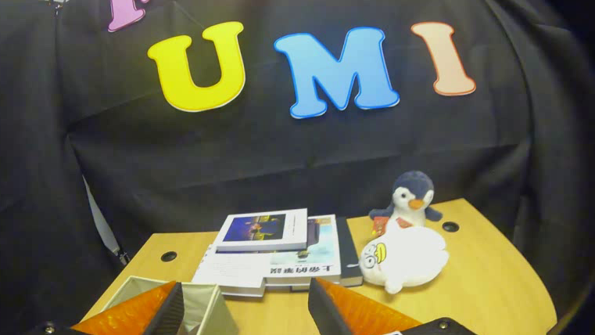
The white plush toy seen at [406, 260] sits 46 centimetres from the camera.
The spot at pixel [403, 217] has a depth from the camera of 57 centimetres.
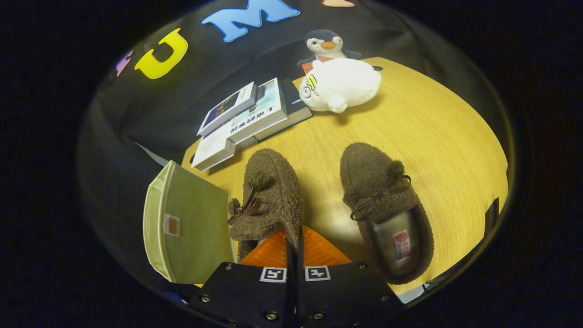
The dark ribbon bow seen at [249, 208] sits 14 centimetres from the camera.
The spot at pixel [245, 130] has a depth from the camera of 33 centimetres.
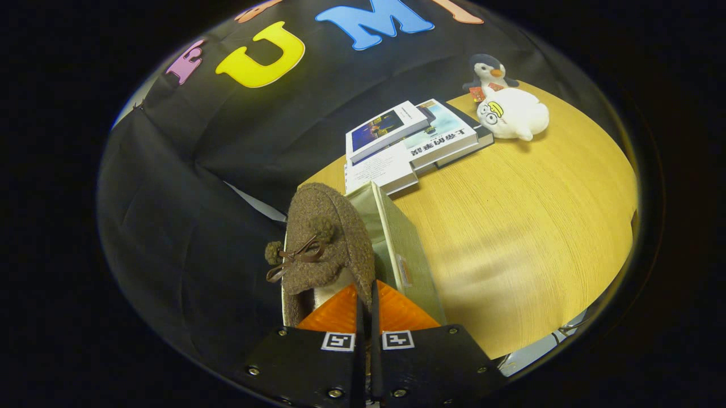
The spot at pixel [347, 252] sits 13 centimetres from the camera.
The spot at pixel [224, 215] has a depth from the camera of 69 centimetres.
